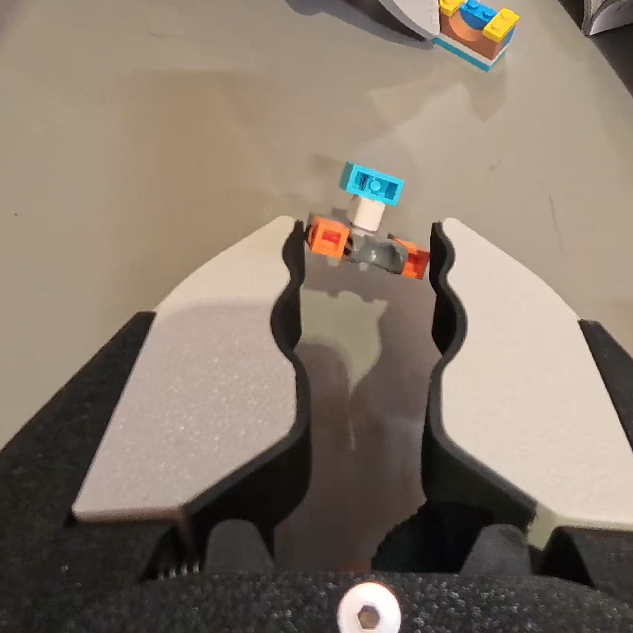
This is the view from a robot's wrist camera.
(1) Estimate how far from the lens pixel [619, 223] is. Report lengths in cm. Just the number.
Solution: 18.5
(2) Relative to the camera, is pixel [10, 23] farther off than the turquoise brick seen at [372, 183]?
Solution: Yes
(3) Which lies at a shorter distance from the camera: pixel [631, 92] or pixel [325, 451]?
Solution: pixel [325, 451]
